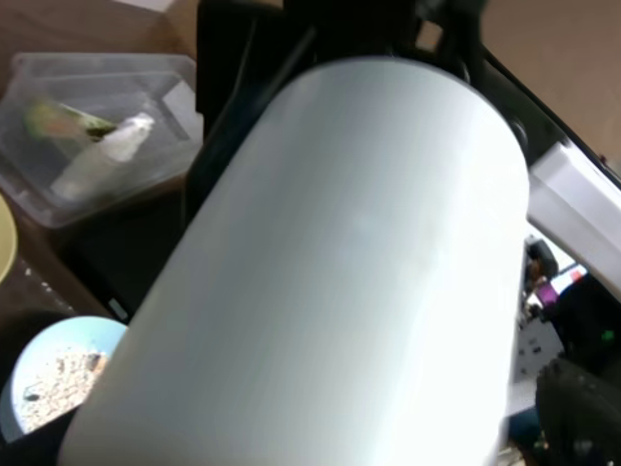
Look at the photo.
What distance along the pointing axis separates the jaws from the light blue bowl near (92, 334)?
22.3 centimeters
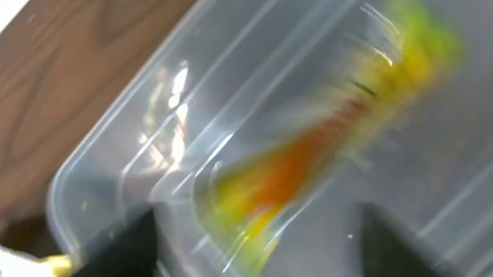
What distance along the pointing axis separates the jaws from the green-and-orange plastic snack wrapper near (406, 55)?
13.5 centimeters
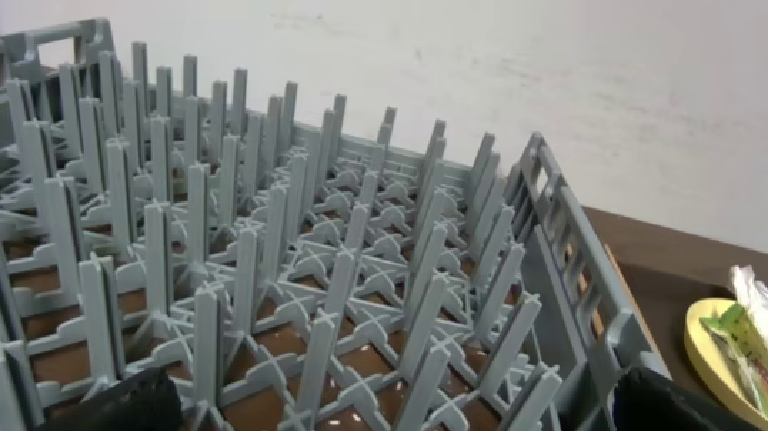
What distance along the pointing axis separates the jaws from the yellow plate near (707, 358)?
21.4 centimeters
